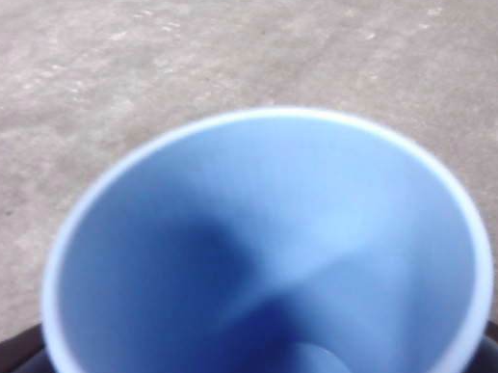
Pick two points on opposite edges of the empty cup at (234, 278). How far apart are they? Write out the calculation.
Actual span ≈ 7.9 cm
Edge pixels: (43, 278), (492, 278)
Span in pixels = 492 - 43 = 449 px
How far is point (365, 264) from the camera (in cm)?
12.2
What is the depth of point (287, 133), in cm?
10.8
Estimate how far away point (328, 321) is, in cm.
14.6
